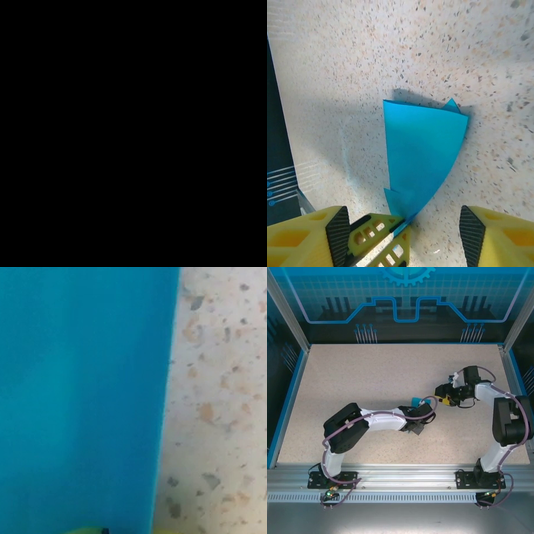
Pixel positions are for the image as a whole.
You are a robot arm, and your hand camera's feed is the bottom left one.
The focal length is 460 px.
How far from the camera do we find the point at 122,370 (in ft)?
0.313

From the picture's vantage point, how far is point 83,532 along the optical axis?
0.281 feet

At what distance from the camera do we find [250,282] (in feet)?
0.299

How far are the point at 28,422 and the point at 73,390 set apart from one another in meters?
0.012

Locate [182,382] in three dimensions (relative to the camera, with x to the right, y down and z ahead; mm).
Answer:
(10, -4, 94)

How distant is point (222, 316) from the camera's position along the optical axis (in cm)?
9.2

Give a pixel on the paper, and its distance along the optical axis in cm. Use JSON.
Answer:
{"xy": [9, 277], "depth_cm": 9.7}

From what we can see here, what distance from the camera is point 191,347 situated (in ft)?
0.307

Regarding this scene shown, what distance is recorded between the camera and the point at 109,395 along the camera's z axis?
0.315 feet

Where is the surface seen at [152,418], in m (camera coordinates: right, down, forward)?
(0.004, 0.004, 0.095)

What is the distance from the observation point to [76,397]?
0.317 feet

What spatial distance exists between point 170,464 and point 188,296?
0.035 meters

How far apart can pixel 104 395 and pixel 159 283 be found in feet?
0.084

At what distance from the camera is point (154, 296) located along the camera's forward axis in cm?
9.4
